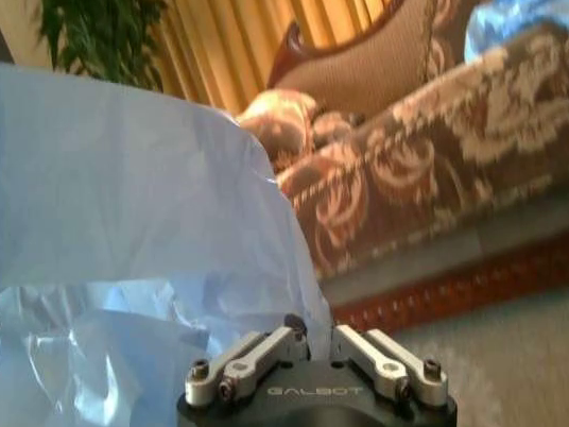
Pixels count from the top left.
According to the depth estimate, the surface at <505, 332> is 81.5 cm from the camera.
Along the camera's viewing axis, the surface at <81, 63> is 195.8 cm out.
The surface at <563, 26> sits 62.8 cm from the camera.
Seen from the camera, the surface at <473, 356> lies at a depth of 81.1 cm.
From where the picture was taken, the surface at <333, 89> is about 162.4 cm away.
